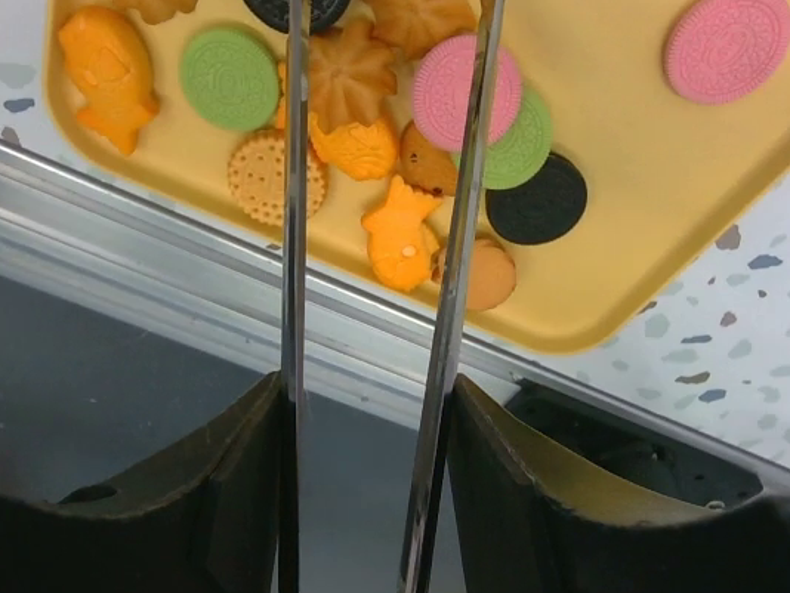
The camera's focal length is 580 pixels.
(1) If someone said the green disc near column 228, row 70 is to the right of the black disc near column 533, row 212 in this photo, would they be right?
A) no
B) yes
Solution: A)
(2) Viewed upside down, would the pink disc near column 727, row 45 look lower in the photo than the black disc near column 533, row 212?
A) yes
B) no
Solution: A)
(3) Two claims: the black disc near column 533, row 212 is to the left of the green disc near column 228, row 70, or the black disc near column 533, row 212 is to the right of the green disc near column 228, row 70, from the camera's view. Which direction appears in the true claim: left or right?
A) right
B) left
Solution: A)
